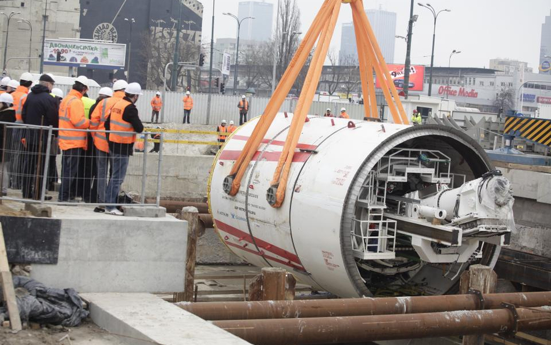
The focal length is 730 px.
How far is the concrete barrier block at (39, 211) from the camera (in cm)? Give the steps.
Opposite edges: (24, 209), (52, 211)
Physical size ≈ 33.1 cm
Apparent size = sqrt((52 - 24)^2 + (211 - 209)^2) = 28 px
Depth = focal length * physical size / apparent size = 730 * 33.1 / 28 = 863.0 cm
